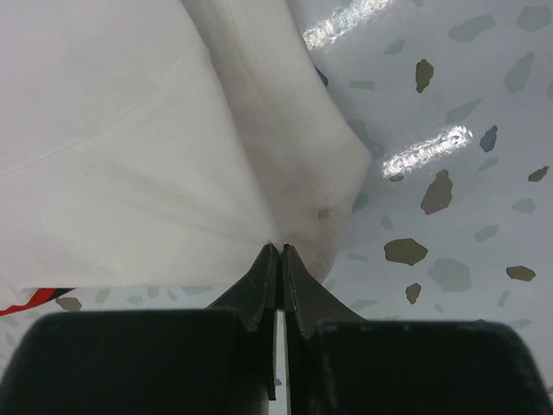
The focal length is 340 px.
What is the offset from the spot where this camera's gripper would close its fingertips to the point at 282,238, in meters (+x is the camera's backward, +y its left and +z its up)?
(-0.034, -0.001, 0.004)

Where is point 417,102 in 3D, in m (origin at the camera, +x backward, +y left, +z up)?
(-0.148, -0.059, 0.048)

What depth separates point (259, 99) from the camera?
0.518 feet

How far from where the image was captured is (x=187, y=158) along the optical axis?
172mm

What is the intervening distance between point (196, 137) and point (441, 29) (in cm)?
11.8

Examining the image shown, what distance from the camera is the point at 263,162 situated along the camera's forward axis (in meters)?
0.17

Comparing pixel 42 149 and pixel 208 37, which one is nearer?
pixel 208 37

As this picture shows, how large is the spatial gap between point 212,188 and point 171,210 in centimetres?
2.9

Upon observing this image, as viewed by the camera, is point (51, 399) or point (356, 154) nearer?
point (51, 399)

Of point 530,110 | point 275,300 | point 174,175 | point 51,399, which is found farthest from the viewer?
point 174,175

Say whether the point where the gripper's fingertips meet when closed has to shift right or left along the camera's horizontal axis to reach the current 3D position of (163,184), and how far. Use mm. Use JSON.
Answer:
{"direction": "left", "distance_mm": 62}

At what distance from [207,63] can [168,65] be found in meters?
0.02

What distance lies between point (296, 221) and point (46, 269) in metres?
0.16

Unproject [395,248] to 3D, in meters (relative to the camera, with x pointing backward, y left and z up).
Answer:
(-0.176, -0.058, -0.019)

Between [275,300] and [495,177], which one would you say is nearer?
[275,300]

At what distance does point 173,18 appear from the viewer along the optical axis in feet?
0.48

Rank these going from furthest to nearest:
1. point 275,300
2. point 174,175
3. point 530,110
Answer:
point 174,175 > point 530,110 > point 275,300

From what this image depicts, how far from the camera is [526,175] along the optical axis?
152 millimetres

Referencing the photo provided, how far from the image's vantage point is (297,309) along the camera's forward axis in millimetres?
81

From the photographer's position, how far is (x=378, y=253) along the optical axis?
179 millimetres

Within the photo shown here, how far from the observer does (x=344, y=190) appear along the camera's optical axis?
0.553ft

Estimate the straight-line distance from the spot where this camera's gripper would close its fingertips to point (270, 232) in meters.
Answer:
0.03

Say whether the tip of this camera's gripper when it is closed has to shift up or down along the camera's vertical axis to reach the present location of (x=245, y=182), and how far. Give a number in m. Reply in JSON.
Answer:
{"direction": "up", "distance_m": 0.033}

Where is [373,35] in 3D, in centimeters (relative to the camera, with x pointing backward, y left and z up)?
(-14.1, -3.8, 7.4)

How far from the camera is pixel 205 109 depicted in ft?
0.53

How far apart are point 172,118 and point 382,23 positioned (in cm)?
10.4

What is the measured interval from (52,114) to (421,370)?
205 mm
